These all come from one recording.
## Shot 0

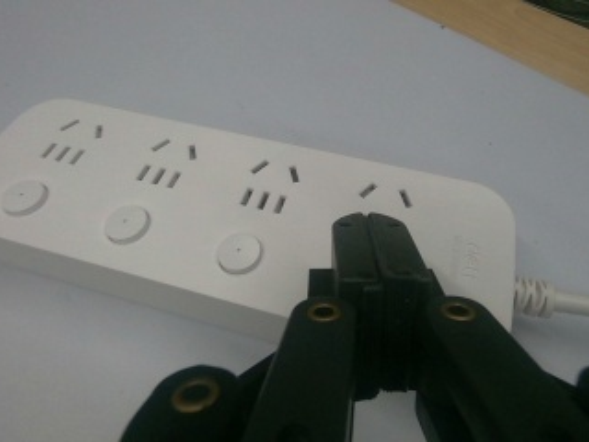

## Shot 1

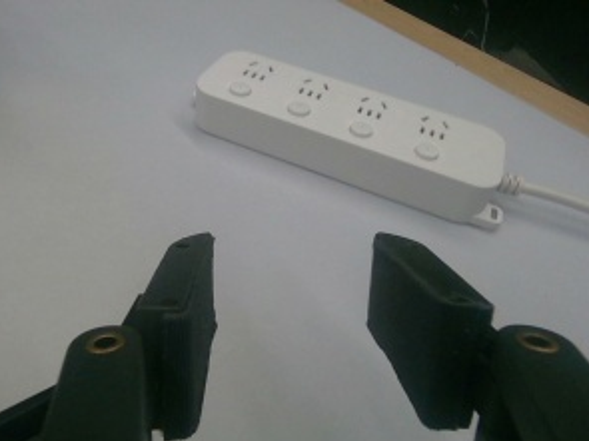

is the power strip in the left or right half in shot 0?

Left.

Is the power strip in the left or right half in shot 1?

Right.

